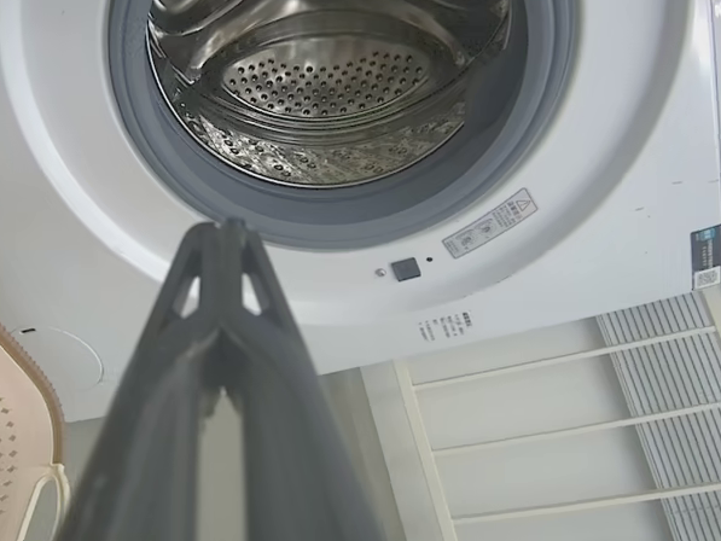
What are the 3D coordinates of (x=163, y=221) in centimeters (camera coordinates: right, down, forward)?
(-18.1, -4.4, 52.8)

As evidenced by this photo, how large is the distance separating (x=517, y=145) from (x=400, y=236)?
12.5cm

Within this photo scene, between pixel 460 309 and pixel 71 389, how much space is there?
0.446 m

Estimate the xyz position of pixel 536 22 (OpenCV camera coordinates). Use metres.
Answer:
(0.124, -0.176, 0.435)

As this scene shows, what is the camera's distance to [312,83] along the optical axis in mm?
787

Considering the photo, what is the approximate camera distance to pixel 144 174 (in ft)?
1.625

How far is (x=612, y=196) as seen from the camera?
51.7cm

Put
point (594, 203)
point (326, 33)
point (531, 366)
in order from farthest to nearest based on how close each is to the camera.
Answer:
point (531, 366)
point (326, 33)
point (594, 203)

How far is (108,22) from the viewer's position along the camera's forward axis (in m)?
0.409

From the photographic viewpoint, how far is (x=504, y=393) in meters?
2.070

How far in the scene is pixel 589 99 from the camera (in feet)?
1.563

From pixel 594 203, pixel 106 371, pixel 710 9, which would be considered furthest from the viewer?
pixel 106 371

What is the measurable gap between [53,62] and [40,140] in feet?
0.235

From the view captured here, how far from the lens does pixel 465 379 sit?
2.113m

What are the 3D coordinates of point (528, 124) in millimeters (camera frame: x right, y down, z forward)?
(130, -115, 490)

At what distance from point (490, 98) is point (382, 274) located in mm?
188

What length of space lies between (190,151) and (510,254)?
301mm

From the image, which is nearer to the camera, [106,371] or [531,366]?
[106,371]

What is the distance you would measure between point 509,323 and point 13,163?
476 millimetres

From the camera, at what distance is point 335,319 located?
23.64 inches

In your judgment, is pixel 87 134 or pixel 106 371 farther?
pixel 106 371

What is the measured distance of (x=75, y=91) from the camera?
441 mm

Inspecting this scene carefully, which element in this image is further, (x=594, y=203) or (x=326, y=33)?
(x=326, y=33)
